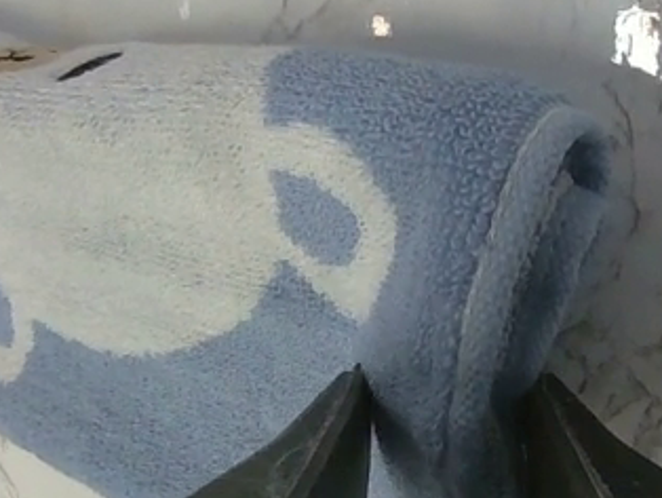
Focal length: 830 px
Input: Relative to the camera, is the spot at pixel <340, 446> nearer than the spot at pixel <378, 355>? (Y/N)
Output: Y.
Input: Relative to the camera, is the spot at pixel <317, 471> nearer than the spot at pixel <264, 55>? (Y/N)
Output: Y.
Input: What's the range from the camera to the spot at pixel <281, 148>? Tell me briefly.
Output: Looks like 14.1 centimeters.
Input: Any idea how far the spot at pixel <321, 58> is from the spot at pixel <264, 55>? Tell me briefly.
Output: Looks like 1.3 centimeters.
